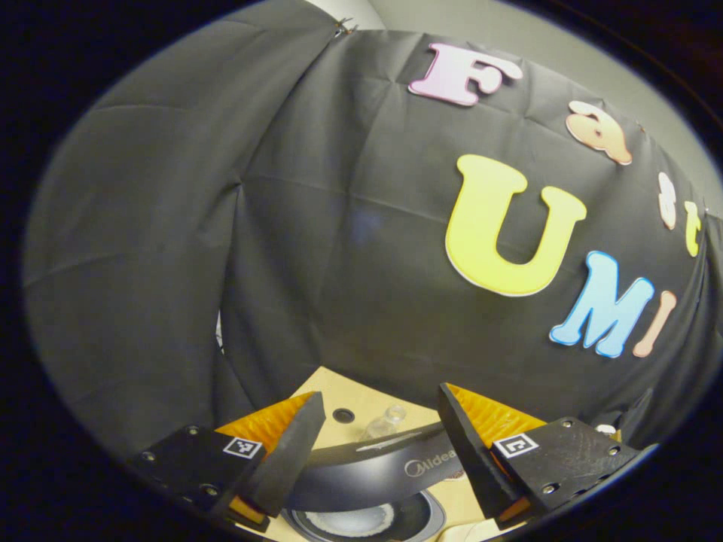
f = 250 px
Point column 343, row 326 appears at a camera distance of 723mm.
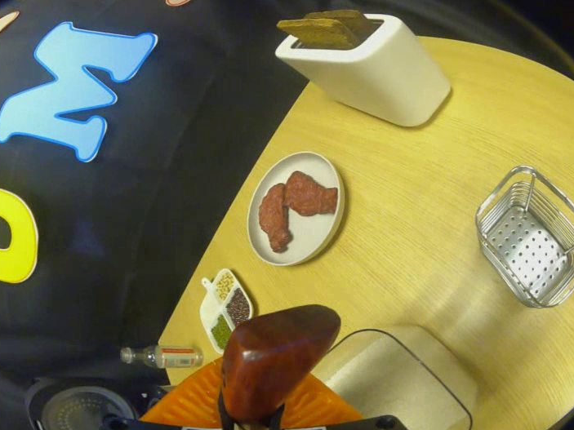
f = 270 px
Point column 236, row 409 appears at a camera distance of 68mm.
